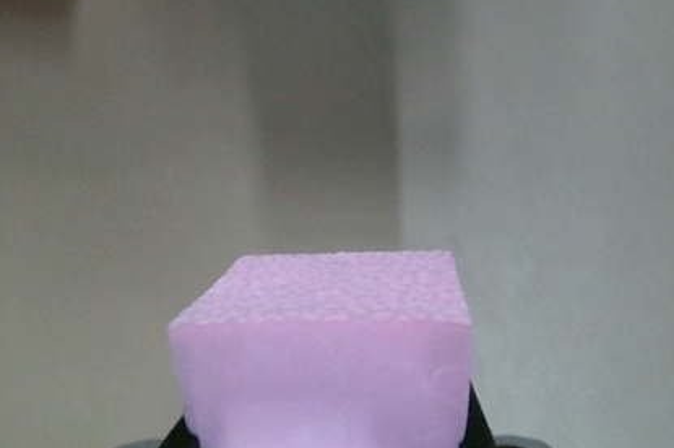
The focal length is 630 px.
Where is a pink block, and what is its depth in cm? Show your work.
Position in the image: (324, 362)
Endpoints: (184, 404), (466, 404)
Size in the image = 466 - 184 = 282 px
True size ≈ 5.3 cm
Distance = focal length × true size / size in the image = 630 × 5.3 / 282 = 11.8 cm
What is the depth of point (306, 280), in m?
0.14
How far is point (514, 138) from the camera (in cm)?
28.9
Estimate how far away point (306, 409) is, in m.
0.12
